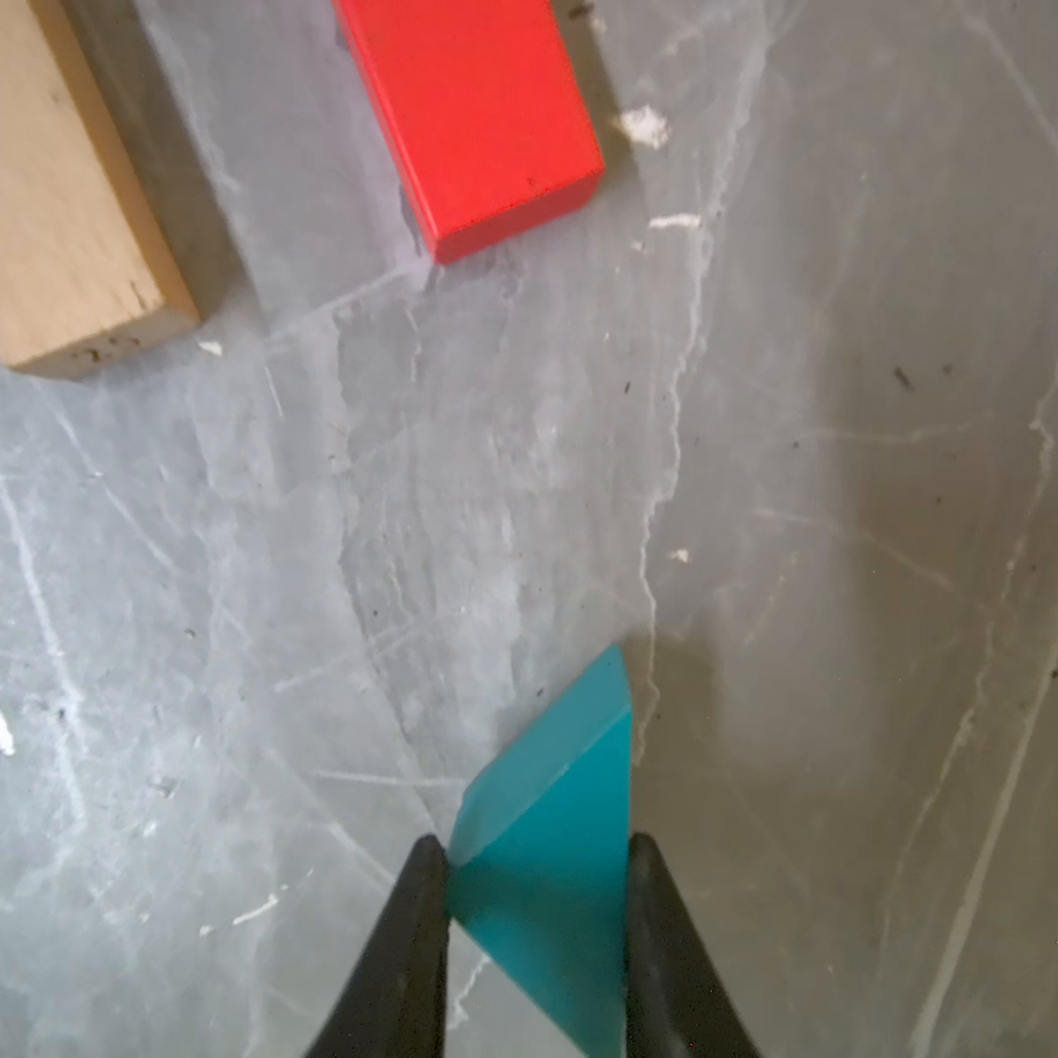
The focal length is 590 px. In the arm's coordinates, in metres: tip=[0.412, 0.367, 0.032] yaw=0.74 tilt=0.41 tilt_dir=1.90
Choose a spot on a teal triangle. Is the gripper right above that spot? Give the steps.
Teal triangle: at (537, 853)
Where the gripper would land: (494, 793)
Offset right in the image ~ 0.002 m
Offset up in the image ~ 0.009 m, after correcting for the viewing angle (in raw pixels, the point is below the landing spot)
Image right, in the arm's axes = (cos(yaw), sin(yaw)) = (cos(0.74), sin(0.74)) = (0.738, 0.674)
Image up, in the arm's axes = (-sin(yaw), cos(yaw)) = (-0.674, 0.738)
Move = offset right * image right + offset up * image up = 0.002 * (0.738, 0.674) + 0.009 * (-0.674, 0.738) = (-0.005, 0.008) m
New position = tip + move = (0.412, 0.367) + (-0.005, 0.008) = (0.407, 0.375) m
Distance to move = sqrt((-0.005)**2 + 0.008**2) = 0.009 m
Lined up (within 0.02 m)? 0.009 < 0.02, so yes
